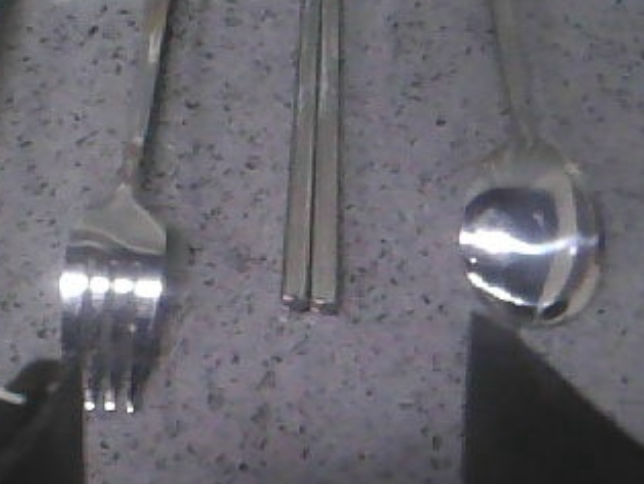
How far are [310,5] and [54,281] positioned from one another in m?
0.11

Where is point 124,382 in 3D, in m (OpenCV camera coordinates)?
(-0.047, 0.033, 0.242)

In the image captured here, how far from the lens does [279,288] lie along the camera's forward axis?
0.842ft

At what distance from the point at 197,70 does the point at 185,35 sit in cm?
1.3

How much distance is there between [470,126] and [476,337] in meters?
0.06

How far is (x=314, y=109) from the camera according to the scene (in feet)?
0.92

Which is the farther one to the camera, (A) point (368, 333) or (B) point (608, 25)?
(B) point (608, 25)

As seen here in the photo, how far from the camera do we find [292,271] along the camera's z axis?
0.26 m

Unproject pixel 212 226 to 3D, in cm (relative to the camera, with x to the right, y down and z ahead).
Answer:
(-2.9, -0.4, 26.2)

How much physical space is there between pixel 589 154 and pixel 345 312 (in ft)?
0.27

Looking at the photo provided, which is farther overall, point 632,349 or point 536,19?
point 536,19

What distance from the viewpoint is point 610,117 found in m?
0.29

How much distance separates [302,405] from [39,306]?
69 mm

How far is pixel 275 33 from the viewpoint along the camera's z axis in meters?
0.29

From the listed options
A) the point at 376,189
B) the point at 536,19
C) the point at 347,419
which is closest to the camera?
the point at 347,419

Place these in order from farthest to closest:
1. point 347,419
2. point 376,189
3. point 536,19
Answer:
point 536,19, point 376,189, point 347,419

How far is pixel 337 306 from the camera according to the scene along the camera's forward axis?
0.838ft

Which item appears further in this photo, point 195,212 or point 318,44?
point 318,44

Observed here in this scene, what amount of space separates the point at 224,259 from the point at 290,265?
0.68 inches

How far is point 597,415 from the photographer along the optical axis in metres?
0.10

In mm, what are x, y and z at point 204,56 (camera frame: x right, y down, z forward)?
(-34, -53, 285)

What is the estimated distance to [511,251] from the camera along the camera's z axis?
0.27 m

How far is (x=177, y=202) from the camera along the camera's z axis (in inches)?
10.39
